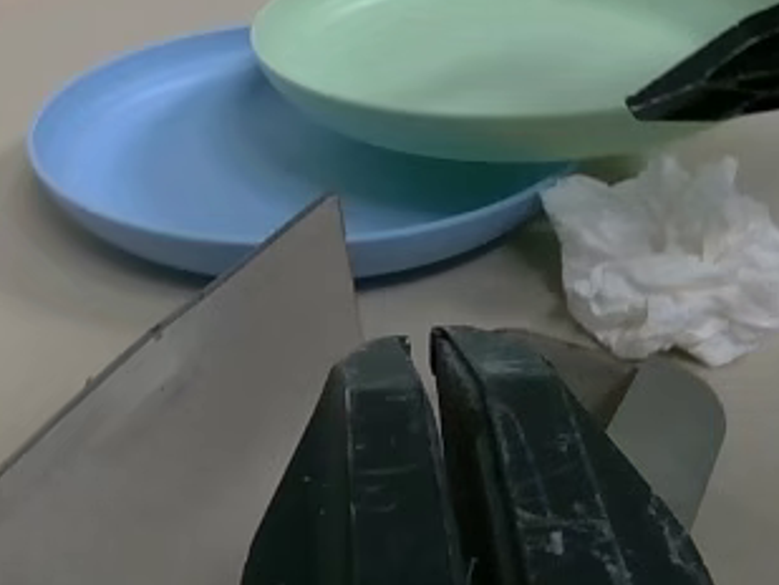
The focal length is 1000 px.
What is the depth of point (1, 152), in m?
0.371
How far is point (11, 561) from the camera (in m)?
0.141
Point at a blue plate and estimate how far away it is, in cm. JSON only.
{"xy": [170, 150], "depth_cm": 34.4}
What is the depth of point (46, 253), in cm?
29.7
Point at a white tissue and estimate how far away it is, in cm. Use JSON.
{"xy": [674, 263], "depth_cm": 23.3}
